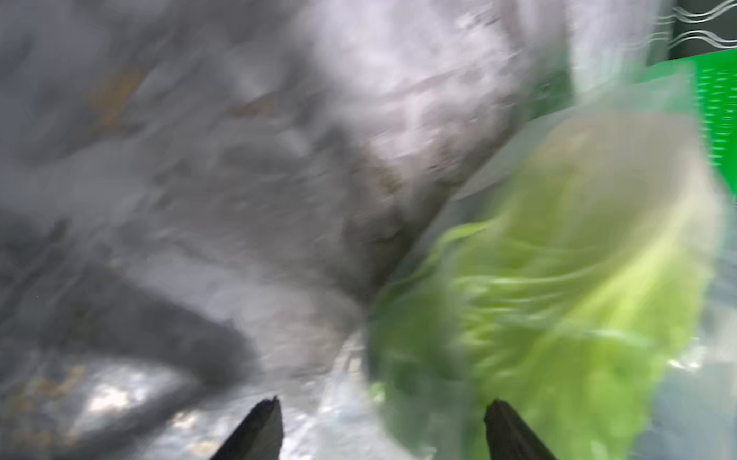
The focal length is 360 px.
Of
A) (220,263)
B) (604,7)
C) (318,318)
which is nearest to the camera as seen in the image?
(220,263)

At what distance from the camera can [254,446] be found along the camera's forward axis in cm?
8.6

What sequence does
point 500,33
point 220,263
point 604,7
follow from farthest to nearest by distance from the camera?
point 604,7, point 500,33, point 220,263

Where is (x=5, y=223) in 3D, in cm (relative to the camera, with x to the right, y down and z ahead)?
(-5.9, -0.1, 6.1)

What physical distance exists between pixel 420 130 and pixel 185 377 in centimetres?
10.0

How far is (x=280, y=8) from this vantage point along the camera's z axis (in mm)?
82

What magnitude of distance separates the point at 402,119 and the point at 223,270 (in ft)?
0.234

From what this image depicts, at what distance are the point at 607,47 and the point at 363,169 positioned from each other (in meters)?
0.259

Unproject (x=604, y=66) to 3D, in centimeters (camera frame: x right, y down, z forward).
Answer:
(18.1, -11.8, 26.1)

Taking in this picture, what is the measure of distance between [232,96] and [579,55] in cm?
23.0

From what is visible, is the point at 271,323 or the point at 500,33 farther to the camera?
the point at 500,33

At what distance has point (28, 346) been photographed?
0.221 feet

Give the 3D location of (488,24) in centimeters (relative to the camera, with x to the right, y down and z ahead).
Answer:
(4.9, -7.9, 14.1)

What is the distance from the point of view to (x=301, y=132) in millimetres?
94

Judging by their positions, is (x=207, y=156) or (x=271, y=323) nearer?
(x=207, y=156)

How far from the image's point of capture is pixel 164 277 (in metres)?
0.080

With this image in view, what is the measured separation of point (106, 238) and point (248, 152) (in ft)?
0.107

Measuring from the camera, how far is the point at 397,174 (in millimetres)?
125

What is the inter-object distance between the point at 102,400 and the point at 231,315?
0.029 m

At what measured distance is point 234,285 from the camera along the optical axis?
0.302ft

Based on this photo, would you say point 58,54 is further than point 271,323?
No

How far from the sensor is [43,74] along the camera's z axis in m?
0.059

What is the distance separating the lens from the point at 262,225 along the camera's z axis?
93mm
